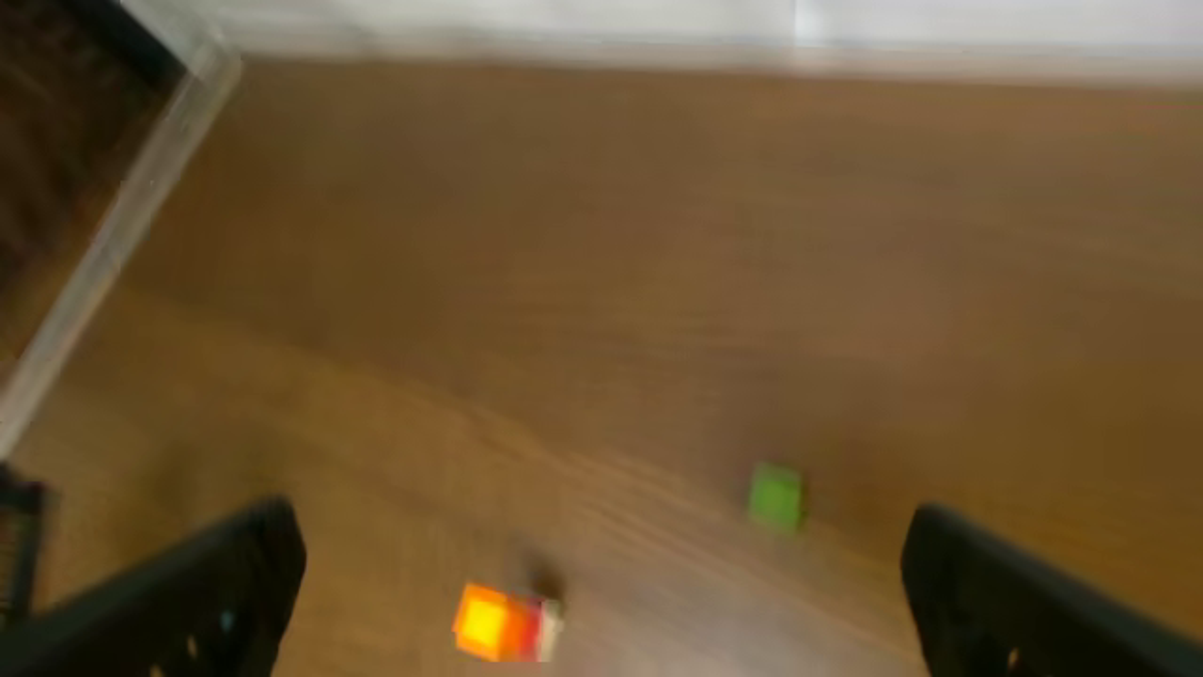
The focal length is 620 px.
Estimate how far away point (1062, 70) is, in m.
0.460
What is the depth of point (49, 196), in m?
0.844
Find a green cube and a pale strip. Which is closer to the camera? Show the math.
Green cube: pixel (775, 493), depth ≈ 36.9 cm
Pale strip: pixel (113, 224), depth ≈ 76.9 cm
Depths: 36.9 < 76.9
Closer: green cube
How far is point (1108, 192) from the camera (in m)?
0.411
